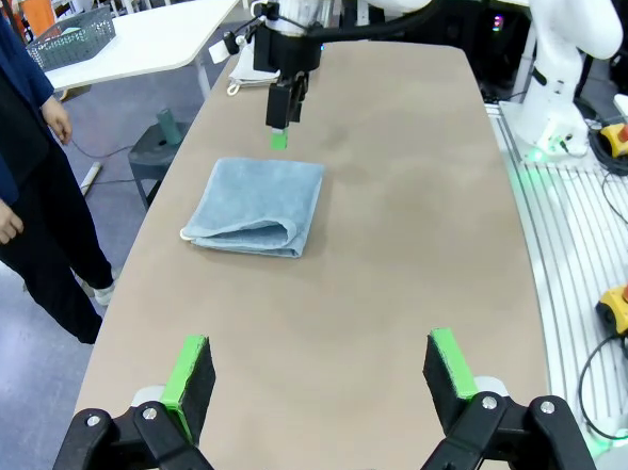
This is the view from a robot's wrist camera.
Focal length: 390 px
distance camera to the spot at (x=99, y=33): 109.3 cm
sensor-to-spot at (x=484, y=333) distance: 44.3 cm
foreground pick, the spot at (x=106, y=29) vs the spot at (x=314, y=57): the spot at (x=314, y=57)
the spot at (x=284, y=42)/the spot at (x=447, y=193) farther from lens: the spot at (x=447, y=193)
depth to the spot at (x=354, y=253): 53.0 cm
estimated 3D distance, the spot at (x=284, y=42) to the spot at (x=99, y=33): 107.0 cm
